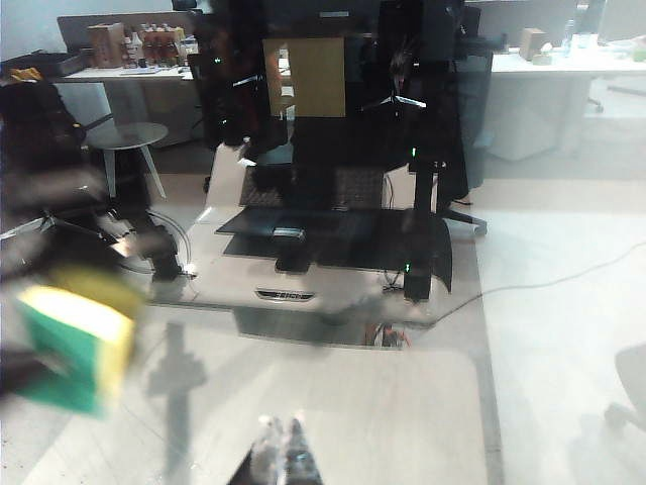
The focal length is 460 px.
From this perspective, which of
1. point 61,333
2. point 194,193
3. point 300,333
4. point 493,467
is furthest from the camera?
point 194,193

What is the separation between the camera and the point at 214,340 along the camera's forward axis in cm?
100.7

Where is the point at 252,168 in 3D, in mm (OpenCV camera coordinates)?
(-245, -235, 1483)

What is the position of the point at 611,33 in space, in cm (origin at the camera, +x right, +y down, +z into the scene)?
(204.9, -150.2, 333.0)

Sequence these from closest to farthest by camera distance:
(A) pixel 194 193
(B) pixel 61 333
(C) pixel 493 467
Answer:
(B) pixel 61 333 < (C) pixel 493 467 < (A) pixel 194 193

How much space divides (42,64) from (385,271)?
3.408 meters

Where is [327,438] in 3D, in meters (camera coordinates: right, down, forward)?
(-0.002, 0.334, 0.782)

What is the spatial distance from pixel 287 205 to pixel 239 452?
0.797 meters

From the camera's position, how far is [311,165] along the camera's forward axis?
1448mm

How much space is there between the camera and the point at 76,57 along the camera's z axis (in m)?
3.537

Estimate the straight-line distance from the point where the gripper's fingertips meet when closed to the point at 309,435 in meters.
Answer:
0.750

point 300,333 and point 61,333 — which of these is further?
point 300,333

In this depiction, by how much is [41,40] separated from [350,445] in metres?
4.005

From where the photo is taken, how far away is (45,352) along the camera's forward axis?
0.375 meters

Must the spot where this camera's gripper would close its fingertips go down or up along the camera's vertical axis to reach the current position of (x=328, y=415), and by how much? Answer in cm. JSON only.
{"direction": "down", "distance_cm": 27.5}

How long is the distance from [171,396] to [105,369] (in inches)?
21.41

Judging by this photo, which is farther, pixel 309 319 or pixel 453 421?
pixel 309 319

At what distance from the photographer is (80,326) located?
0.369m

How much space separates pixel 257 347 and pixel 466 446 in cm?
45.3

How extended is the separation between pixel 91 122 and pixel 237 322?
3.414 metres

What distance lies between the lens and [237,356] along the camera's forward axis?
0.961 metres

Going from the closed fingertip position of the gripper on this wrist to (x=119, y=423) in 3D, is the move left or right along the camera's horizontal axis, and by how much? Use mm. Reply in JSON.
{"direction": "left", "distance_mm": 366}

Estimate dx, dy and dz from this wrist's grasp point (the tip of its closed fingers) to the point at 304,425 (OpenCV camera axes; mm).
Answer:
(-34, 285, 709)

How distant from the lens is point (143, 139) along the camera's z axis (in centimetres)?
329.4

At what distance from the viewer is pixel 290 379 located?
0.898 m

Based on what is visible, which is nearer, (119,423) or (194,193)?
(119,423)

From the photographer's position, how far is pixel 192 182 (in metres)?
3.608
